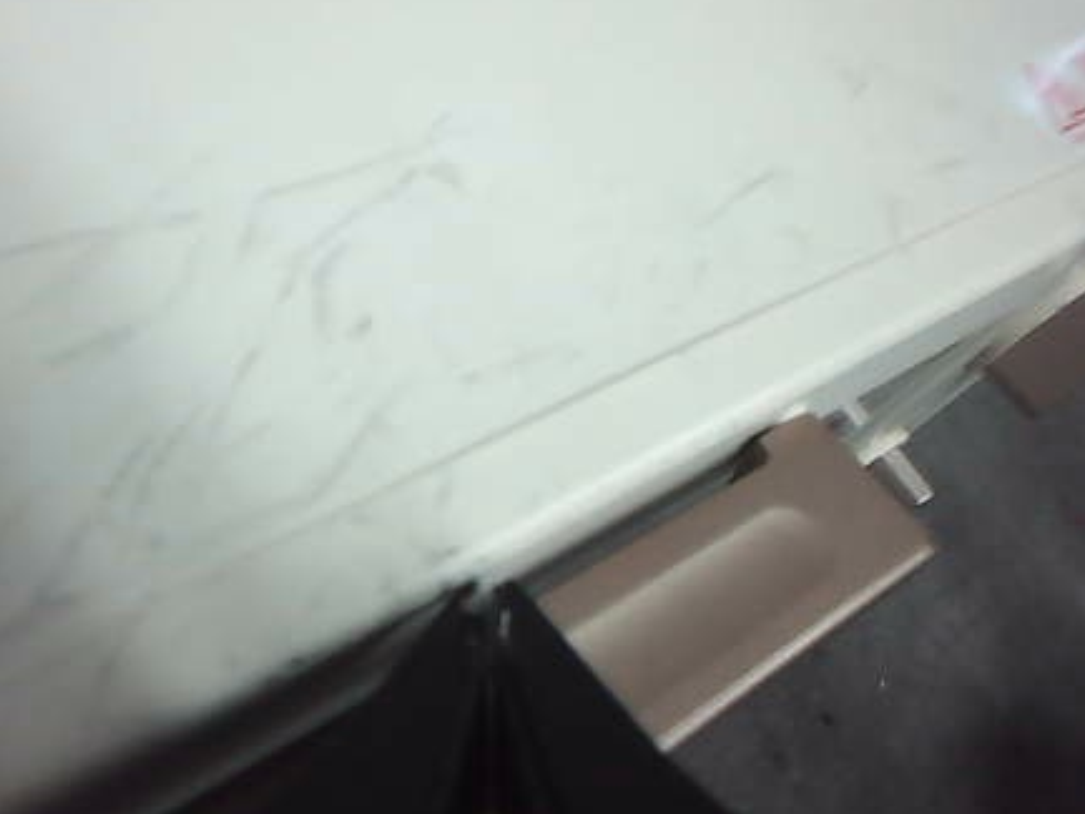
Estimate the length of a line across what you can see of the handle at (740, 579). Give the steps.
True size ≈ 2.3 cm
Edges: (687, 507), (796, 655)
Apparent size = sqrt((796 - 687)^2 + (655 - 507)^2) = 184 px
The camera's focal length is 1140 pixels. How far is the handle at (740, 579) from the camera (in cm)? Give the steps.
Distance from the camera = focal length * true size / apparent size = 1140 * 2.3 / 184 = 14.2 cm
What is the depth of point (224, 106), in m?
0.157
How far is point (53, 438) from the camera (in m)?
0.123
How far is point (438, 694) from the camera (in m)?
0.095
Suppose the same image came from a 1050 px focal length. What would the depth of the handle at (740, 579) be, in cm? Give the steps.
Distance from the camera = focal length * true size / apparent size = 1050 * 2.3 / 184 = 13.1 cm
